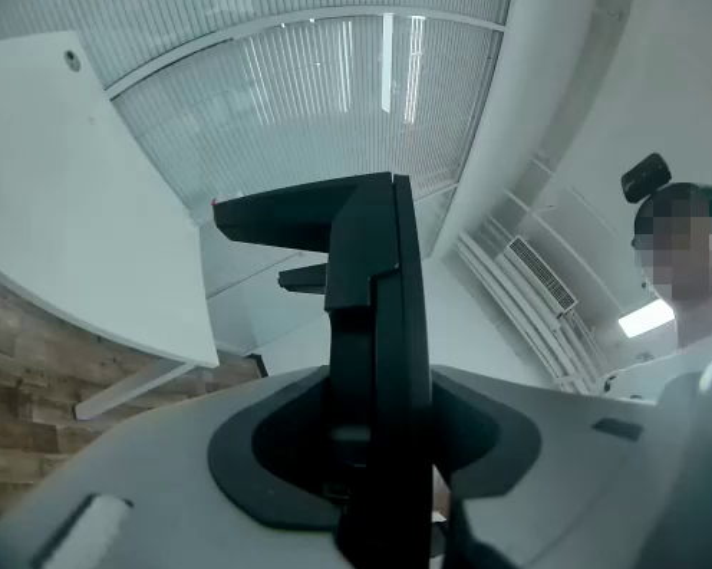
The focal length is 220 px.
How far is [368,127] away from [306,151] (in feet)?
1.002

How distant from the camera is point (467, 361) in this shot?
2066 millimetres

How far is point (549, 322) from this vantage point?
5.572 feet

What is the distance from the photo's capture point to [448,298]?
228.5 centimetres

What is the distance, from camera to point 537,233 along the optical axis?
6.383 feet

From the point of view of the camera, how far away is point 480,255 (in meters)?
2.088

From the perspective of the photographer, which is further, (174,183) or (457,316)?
(457,316)

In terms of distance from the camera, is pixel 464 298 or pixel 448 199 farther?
pixel 464 298

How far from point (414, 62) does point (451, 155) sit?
0.715 metres

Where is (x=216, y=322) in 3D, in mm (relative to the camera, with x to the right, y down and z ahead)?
(-1039, 298, 1473)

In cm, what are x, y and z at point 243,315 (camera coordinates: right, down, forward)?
(-86.2, 24.7, 157.4)

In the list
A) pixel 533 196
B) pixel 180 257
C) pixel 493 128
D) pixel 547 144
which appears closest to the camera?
pixel 180 257

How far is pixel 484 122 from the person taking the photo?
3.352ft

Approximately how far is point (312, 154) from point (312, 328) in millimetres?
1755

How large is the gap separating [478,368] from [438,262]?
4.161ft

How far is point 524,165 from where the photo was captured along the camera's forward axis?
169.4 cm

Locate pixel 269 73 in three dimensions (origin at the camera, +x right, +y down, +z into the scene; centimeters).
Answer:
(-29.6, -67.3, 49.2)

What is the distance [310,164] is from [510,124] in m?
1.496

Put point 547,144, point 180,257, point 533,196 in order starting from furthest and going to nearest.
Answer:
point 533,196, point 547,144, point 180,257

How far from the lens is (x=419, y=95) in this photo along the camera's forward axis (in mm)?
772

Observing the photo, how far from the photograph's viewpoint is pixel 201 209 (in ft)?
2.540

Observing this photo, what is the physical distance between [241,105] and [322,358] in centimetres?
207.6

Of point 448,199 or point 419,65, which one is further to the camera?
point 448,199
